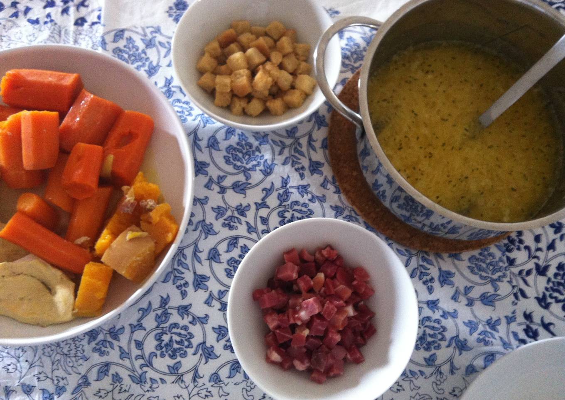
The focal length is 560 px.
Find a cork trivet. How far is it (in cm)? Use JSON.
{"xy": [365, 191], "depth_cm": 42.4}
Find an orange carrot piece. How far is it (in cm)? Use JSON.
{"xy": [128, 145], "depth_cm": 40.3}
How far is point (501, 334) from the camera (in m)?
0.409
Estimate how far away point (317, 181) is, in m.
0.429
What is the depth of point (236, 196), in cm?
42.4
